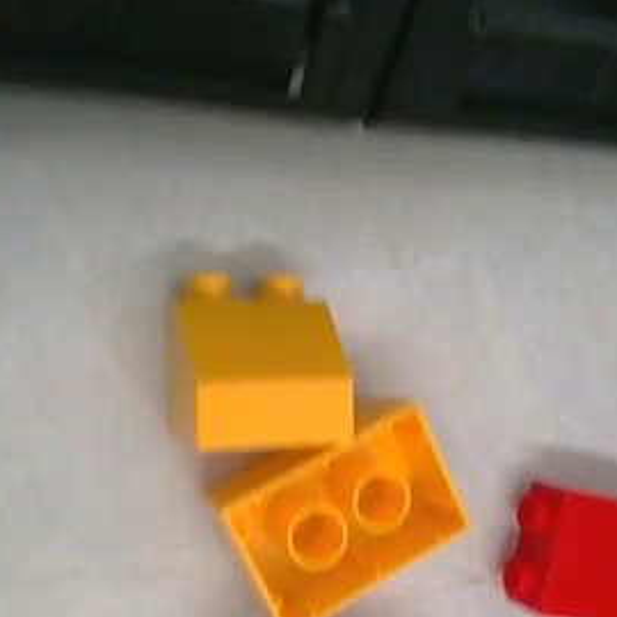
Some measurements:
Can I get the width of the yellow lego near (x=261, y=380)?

Probably around 3.6 cm.

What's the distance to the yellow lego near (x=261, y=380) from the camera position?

The camera is 17.1 cm from the yellow lego near (x=261, y=380).

